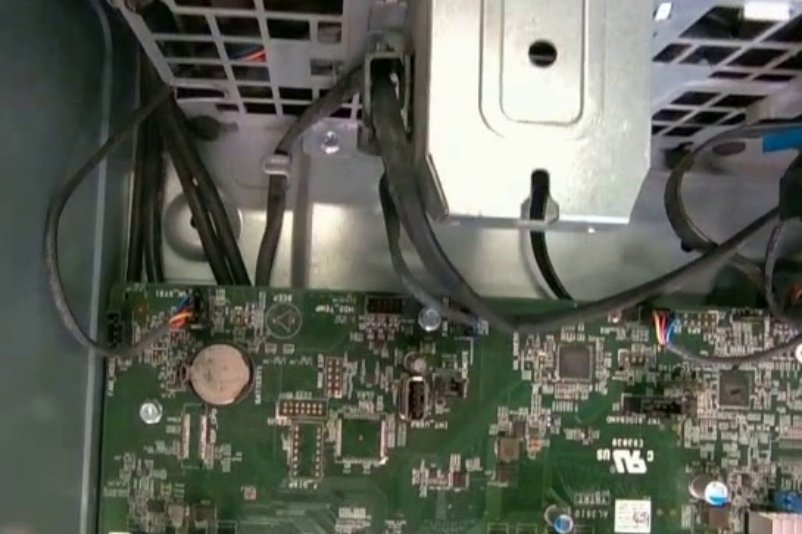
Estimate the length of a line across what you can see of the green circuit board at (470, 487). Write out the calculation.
True span ≈ 23.3 cm
Endpoints: (102, 475), (770, 497)
Span in the image = sqrt((770 - 102)^2 + (497 - 475)^2) = 668 px
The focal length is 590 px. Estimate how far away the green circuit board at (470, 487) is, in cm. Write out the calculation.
Depth = focal length * true span / span in the image = 590 * 23.3 / 668 = 20.6 cm
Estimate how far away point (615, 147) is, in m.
0.123
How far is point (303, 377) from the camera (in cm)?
20.1
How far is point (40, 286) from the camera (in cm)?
15.8
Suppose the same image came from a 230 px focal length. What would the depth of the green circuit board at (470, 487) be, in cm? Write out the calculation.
Depth = focal length * true span / span in the image = 230 * 23.3 / 668 = 8.0 cm
